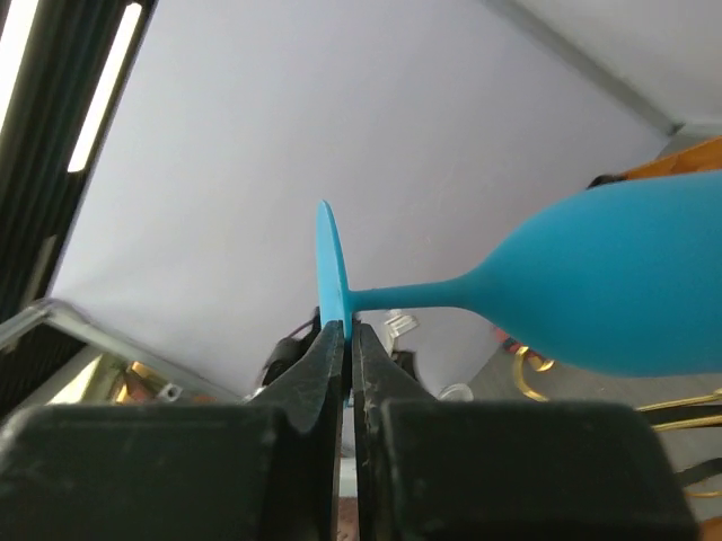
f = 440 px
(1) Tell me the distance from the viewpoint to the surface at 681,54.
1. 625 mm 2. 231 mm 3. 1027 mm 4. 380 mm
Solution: 1
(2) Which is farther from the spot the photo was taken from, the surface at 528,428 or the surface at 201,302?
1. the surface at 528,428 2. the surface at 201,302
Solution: 2
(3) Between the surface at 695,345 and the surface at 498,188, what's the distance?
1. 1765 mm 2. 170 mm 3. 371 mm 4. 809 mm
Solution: 4
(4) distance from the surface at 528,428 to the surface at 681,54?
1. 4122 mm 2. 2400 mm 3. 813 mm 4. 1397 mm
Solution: 3
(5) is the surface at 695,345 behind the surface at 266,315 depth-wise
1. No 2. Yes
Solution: 1
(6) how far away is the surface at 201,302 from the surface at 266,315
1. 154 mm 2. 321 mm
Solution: 1
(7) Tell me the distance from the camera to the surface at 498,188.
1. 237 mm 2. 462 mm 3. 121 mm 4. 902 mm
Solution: 4
